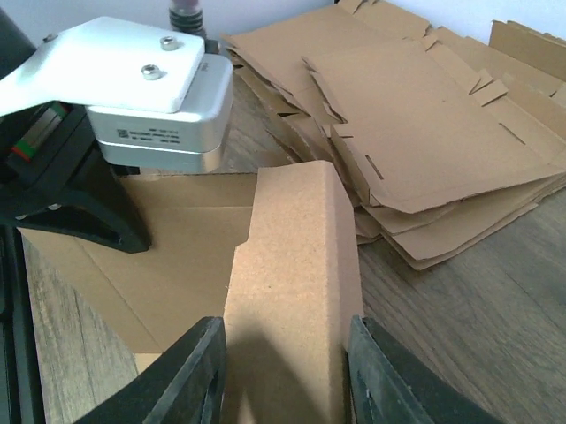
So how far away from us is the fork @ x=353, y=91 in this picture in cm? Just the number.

Not in frame

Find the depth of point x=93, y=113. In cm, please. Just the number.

10.5

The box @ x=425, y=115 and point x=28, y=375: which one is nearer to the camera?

point x=28, y=375

